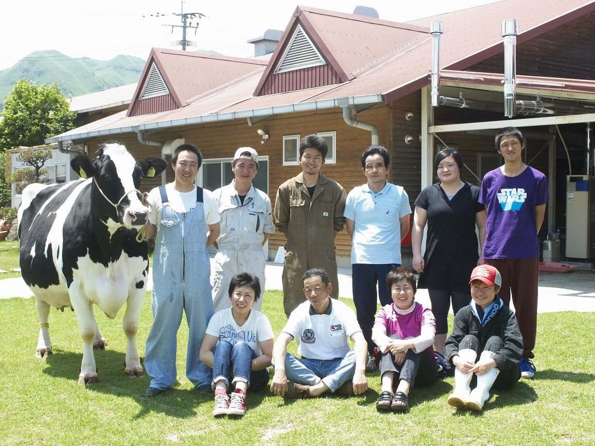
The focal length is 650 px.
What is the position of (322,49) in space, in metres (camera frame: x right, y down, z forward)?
(0.53, -3.60, 13.41)

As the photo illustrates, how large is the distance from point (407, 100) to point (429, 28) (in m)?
5.22

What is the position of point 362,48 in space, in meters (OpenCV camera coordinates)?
(1.40, -3.77, 13.96)

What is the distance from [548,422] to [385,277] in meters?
1.66

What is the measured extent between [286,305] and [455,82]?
582cm

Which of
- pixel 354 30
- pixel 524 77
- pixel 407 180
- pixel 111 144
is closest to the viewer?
pixel 111 144

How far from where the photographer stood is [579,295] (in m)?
9.16

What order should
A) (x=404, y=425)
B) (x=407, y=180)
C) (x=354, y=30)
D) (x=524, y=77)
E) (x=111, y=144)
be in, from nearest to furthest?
(x=404, y=425)
(x=111, y=144)
(x=524, y=77)
(x=407, y=180)
(x=354, y=30)

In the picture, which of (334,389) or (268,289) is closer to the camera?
(334,389)

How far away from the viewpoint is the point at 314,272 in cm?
463

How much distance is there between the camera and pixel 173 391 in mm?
4767

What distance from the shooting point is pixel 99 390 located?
4.89 metres

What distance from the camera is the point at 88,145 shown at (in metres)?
20.3

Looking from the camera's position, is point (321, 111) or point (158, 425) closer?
point (158, 425)

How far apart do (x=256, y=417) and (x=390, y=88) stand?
6853 millimetres

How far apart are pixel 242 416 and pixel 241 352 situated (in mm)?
480

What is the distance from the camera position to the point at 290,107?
11.4 m

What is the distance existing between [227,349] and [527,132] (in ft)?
35.5

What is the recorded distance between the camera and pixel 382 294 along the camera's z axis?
5.24m

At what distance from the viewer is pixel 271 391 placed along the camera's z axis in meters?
4.66

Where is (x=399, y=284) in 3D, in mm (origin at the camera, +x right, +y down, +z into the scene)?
(722, 435, 4587)

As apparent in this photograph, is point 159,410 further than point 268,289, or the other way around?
point 268,289

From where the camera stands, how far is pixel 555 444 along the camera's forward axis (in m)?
3.59
